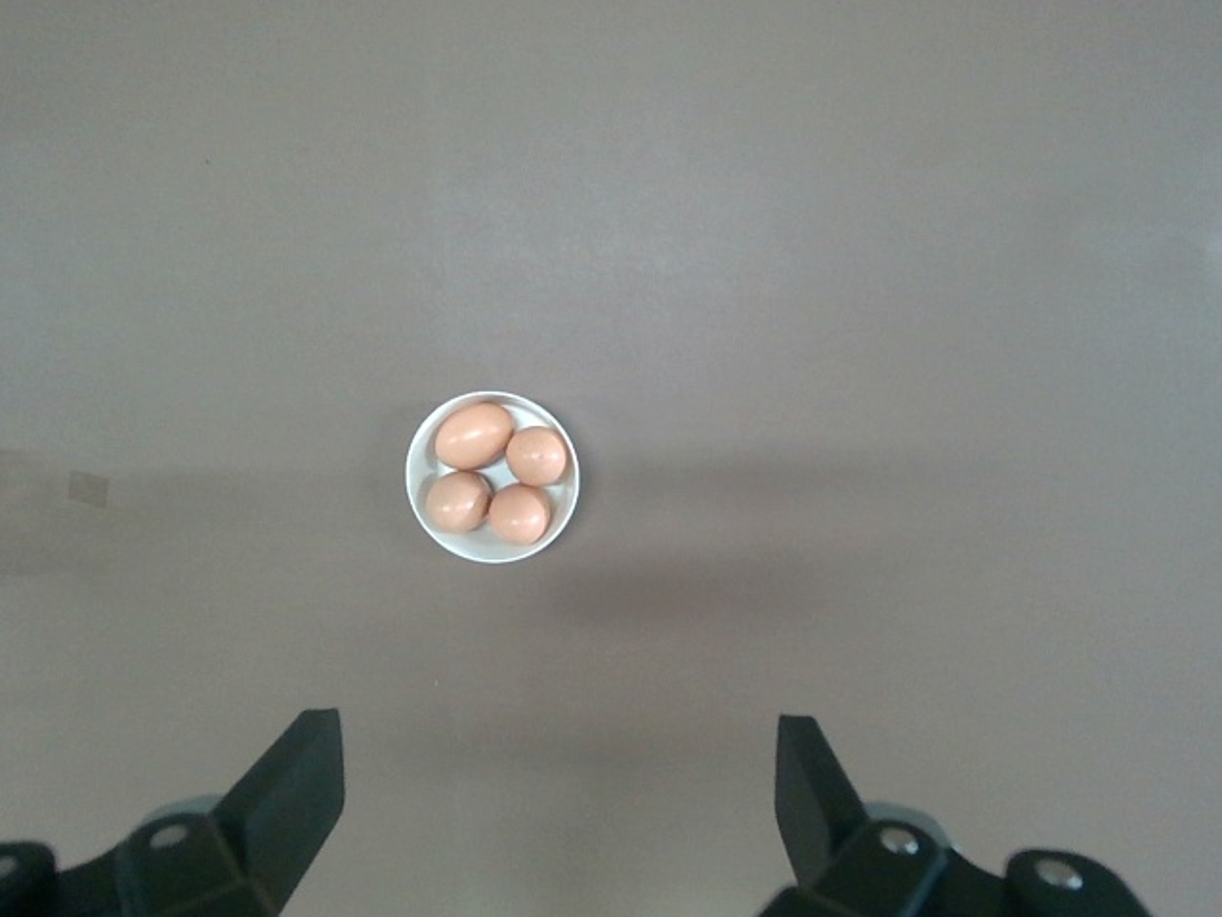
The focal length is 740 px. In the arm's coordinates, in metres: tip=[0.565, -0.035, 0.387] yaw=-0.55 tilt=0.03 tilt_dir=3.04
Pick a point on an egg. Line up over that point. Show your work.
Egg: at (472, 438)
Spot straight below the gripper: (610, 474)
Offset right in the picture ≈ -0.093 m
Offset up in the picture ≈ 0.032 m
Picture right, in the arm's axes = (cos(yaw), sin(yaw)) = (cos(-0.55), sin(-0.55)) = (0.853, -0.523)
Picture up, in the arm's axes = (-sin(yaw), cos(yaw)) = (0.523, 0.853)
Move = offset right * picture right + offset up * picture up = -0.093 * (0.853, -0.523) + 0.032 * (0.523, 0.853) = (-0.063, 0.076) m
Target = tip + move = (0.565, -0.035) + (-0.063, 0.076) = (0.502, 0.041) m
Length of the move = sqrt((-0.063)^2 + 0.076^2) = 0.099 m
Lined up already (within 0.02 m)? 0.099 >= 0.02, so no
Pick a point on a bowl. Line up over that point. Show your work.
Bowl: at (478, 545)
Spot straight below the gripper: (610, 474)
Offset right in the picture ≈ -0.092 m
Offset up in the picture ≈ -0.043 m
Picture right, in the arm's axes = (cos(yaw), sin(yaw)) = (cos(-0.55), sin(-0.55)) = (0.853, -0.523)
Picture up, in the arm's axes = (-sin(yaw), cos(yaw)) = (0.523, 0.853)
Move = offset right * picture right + offset up * picture up = -0.092 * (0.853, -0.523) + (-0.043) * (0.523, 0.853) = (-0.101, 0.011) m
Target = tip + move = (0.565, -0.035) + (-0.101, 0.011) = (0.464, -0.024) m
Length of the move = sqrt((-0.101)^2 + 0.011^2) = 0.102 m
Lined up already (within 0.02 m)? 0.102 >= 0.02, so no
